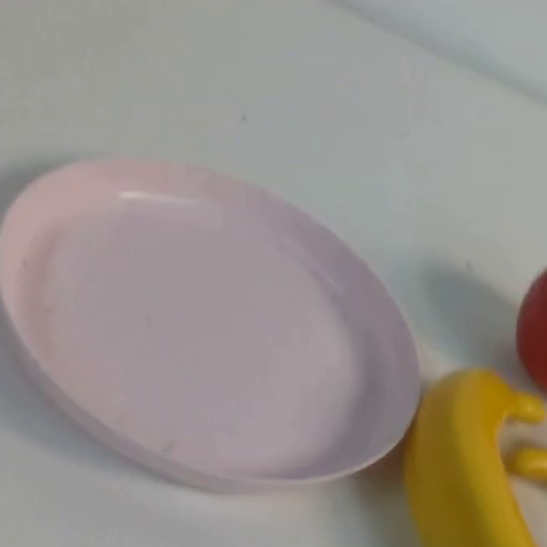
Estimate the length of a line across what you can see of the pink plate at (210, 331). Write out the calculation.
Physical span ≈ 18.0 cm
Opposite edges: (9, 213), (396, 440)
Span in pixels = √((396 − 9)² + (440 − 213)²) = 449 px
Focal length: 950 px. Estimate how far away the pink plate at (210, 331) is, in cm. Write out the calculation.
Distance = focal length × physical span / span in pixels = 950 × 18.0 / 449 = 38.1 cm
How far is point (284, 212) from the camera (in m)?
0.471
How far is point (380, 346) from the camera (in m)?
0.444
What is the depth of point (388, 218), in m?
0.531
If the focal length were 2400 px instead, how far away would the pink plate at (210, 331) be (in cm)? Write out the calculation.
Distance = focal length × physical span / span in pixels = 2400 × 18.0 / 449 = 96.2 cm
